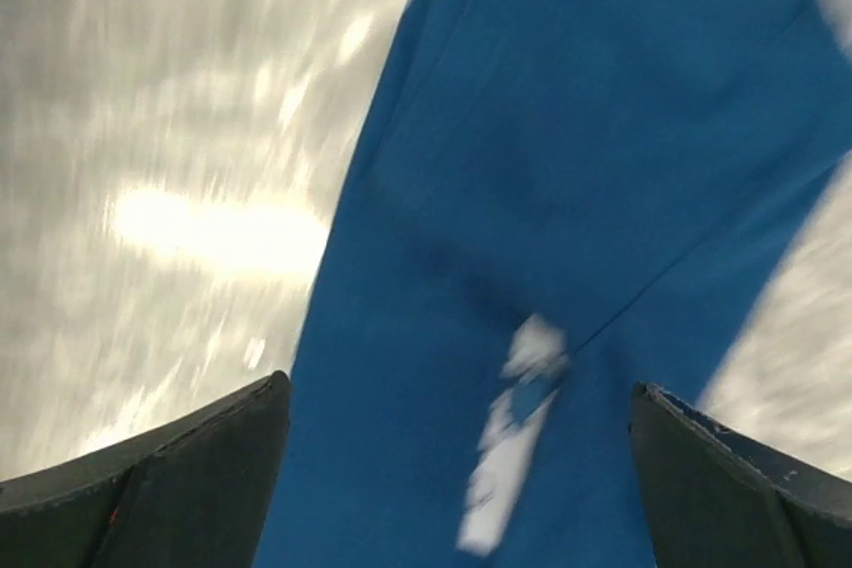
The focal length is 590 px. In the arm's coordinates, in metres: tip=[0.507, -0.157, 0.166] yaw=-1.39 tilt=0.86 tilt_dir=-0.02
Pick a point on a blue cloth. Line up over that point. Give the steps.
Blue cloth: at (601, 141)
Where the gripper would land: (407, 345)
Offset right in the picture ≈ 0.097 m
Offset up in the picture ≈ 0.103 m
Picture right, in the arm's axes = (cos(yaw), sin(yaw)) = (cos(-1.39), sin(-1.39)) = (0.180, -0.984)
Picture up, in the arm's axes = (-sin(yaw), cos(yaw)) = (0.984, 0.180)
Move = offset right · picture right + offset up · picture up = 0.097 · (0.180, -0.984) + 0.103 · (0.984, 0.180) = (0.119, -0.077) m
Goal = tip + move = (0.507, -0.157) + (0.119, -0.077) = (0.626, -0.234) m
Distance to move = √(0.119² + (-0.077)²) = 0.142 m
Lined up before moving (within 0.02 m)? 0.142 ≥ 0.02, so no
